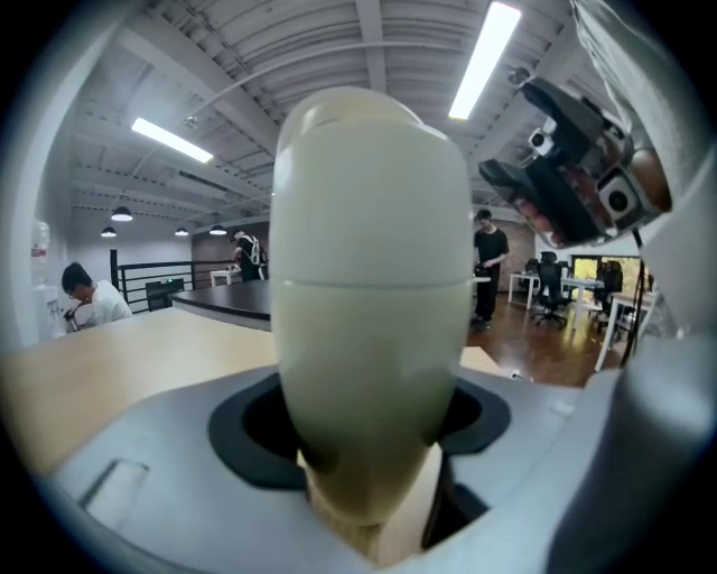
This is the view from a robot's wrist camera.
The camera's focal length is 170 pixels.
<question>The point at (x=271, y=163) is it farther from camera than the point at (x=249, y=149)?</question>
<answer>Yes.</answer>
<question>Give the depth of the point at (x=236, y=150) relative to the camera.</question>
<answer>Approximately 6.7 feet.</answer>
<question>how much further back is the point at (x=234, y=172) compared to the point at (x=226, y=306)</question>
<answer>Approximately 7.0 feet.</answer>
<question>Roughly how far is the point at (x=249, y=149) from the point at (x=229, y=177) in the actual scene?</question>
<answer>Approximately 3.5 feet.</answer>
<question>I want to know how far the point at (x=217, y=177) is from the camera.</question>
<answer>Approximately 8.1 feet.</answer>
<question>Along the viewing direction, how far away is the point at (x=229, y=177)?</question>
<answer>Approximately 8.8 feet.</answer>
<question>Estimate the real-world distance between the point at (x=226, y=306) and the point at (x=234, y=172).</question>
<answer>Approximately 12.6 feet.</answer>
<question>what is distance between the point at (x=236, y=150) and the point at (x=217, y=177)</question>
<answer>Approximately 2.9 feet.</answer>
